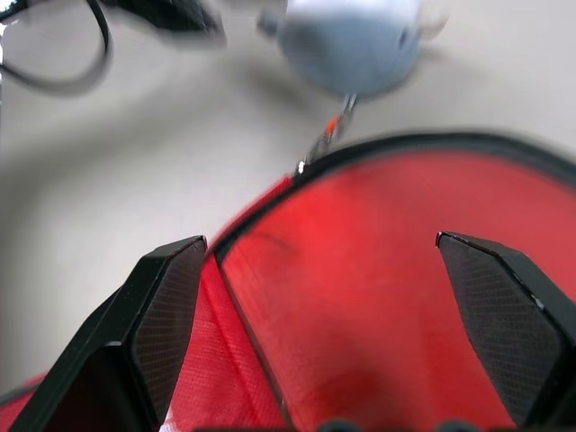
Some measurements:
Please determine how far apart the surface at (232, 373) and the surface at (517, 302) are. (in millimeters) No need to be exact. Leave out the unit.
111

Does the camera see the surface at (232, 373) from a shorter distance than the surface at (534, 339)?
nope

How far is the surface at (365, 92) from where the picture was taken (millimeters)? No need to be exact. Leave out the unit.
226

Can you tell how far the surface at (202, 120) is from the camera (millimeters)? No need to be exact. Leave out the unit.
253

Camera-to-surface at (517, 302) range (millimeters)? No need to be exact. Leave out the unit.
70

